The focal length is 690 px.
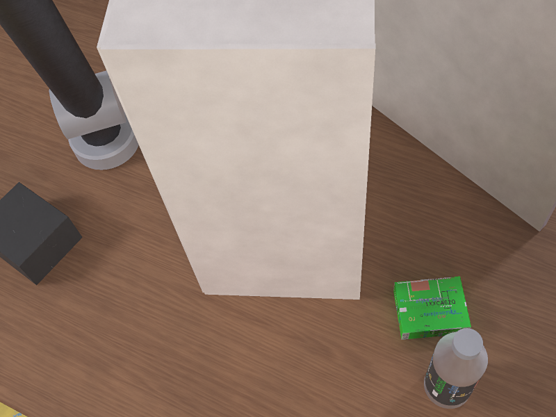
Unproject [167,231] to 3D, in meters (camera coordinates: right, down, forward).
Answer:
(-0.159, 0.033, 0.990)

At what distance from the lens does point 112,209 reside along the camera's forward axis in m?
1.016

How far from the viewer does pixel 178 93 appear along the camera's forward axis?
0.567m

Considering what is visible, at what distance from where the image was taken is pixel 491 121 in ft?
2.848

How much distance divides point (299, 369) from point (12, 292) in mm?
416

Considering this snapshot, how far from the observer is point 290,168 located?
25.68 inches

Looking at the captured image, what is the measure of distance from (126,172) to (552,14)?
0.635m

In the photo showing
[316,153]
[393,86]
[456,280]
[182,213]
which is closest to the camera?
[316,153]

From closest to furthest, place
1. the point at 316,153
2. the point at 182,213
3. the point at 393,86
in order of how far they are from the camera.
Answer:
the point at 316,153 → the point at 182,213 → the point at 393,86

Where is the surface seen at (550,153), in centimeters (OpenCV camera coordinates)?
(32.4, -6.5, 82.0)

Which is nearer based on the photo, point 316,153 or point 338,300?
point 316,153

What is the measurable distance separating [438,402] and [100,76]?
62.4cm

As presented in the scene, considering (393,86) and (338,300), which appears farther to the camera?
(393,86)

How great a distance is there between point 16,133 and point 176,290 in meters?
0.397

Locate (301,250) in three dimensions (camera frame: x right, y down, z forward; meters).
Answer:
(0.028, 0.049, 0.801)

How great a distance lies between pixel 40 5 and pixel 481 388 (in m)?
0.665

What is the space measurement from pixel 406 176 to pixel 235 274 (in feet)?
0.998

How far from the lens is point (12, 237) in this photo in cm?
93.3

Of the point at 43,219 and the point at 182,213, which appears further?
the point at 43,219

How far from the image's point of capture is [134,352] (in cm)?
90.3

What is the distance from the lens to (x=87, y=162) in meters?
1.039

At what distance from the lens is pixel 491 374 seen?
0.852 metres

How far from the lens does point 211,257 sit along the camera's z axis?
83.4 cm
